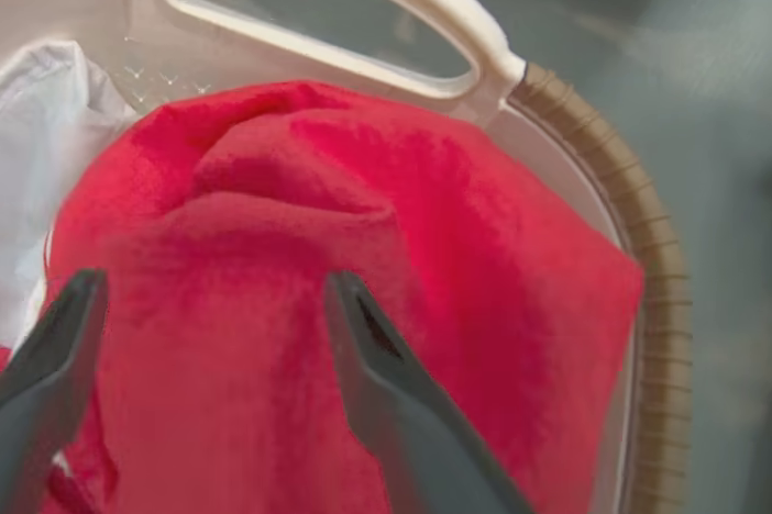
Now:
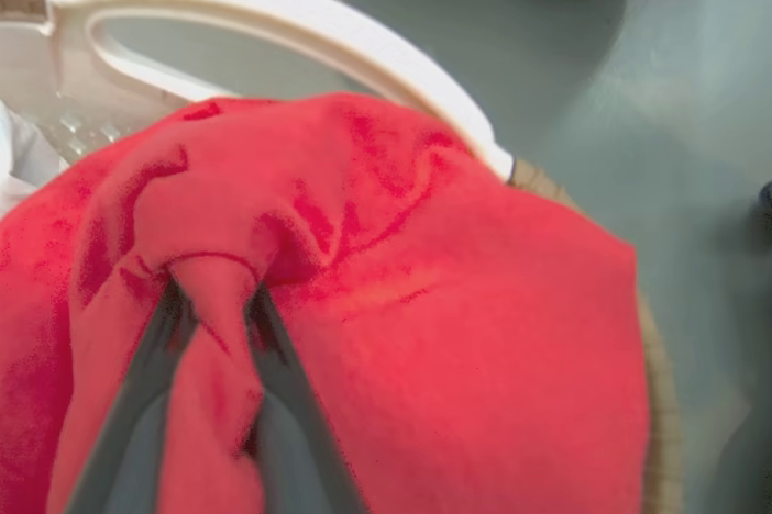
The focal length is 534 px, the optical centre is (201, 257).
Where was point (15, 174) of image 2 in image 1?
[90, 109]
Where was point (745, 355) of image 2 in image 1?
out of view
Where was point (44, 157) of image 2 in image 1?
[112, 102]
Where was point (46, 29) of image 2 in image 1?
out of view
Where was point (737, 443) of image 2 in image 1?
out of view
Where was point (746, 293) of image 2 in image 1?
out of view
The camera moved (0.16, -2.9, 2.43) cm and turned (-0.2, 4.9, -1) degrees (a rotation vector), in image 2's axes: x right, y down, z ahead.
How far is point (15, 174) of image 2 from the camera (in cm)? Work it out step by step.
Same point in image 1: (90, 109)
Lens distortion: small
With the camera's turn undone = (90, 109) rotated by (0.2, -4.9, 1) degrees = (44, 101)
Parallax in y = 101 − 174 = -73 px
Pixels from centre = 101 − 257 = -156 px
Depth = (focal length × move down − pixels from centre × move ahead) ÷ parallax = (534 × (-2.9) − (-156) × 2.43) ÷ (-73) = (-1548.6 − (-379.08)) ÷ (-73) = -1169.52 ÷ (-73) = 16.0 cm
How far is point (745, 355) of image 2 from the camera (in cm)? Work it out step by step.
Same point in image 1: out of view, so can't triangulate
Estimated depth ≈ 30.2 cm
